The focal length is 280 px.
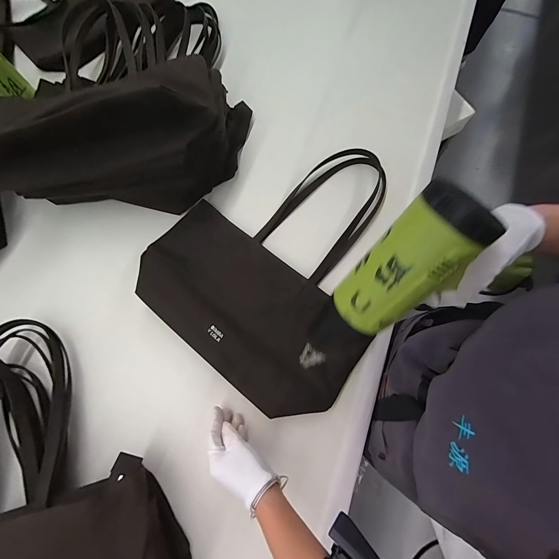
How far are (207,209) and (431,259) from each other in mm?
420

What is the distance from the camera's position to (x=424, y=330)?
0.432 meters

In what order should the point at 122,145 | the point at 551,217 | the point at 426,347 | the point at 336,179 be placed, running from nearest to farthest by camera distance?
the point at 551,217 < the point at 426,347 < the point at 122,145 < the point at 336,179

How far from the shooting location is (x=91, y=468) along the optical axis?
15.95 inches

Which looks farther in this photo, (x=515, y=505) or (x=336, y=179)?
(x=336, y=179)

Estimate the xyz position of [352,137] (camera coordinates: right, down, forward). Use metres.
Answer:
(0.352, -0.684, 1.354)

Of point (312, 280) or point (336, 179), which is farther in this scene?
point (336, 179)

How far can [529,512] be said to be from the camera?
16.0 centimetres

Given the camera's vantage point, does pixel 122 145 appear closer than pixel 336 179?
Yes

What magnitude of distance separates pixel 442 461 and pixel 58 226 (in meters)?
0.794

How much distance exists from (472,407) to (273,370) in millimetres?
290

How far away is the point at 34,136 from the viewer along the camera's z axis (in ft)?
1.365

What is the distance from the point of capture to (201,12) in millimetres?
618

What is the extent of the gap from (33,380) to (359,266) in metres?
0.569

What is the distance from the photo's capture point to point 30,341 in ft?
1.562

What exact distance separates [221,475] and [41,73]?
0.930 meters

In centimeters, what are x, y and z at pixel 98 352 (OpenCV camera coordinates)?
(-31.2, 12.7, 48.4)

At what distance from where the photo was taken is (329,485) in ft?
1.338

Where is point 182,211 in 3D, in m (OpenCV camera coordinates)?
(-0.189, -0.132, 0.547)

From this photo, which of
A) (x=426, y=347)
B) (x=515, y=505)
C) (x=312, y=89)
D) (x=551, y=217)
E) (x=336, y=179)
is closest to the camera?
(x=515, y=505)

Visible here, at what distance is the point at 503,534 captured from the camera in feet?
0.527

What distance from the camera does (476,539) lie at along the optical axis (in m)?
0.168
